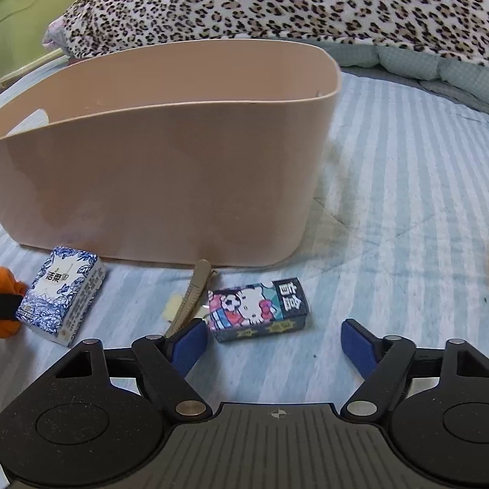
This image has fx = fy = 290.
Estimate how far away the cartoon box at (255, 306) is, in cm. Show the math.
Actual span ~ 2.8 cm
Edge pixels: (252, 284), (259, 335)
Span in the image = sqrt((259 - 252)**2 + (335 - 284)**2) = 51 px
Depth = focal length * actual span / span in the image = 290 * 2.8 / 51 = 15.9 cm
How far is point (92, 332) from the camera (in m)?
0.15
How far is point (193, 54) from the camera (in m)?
0.23
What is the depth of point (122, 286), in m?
0.17
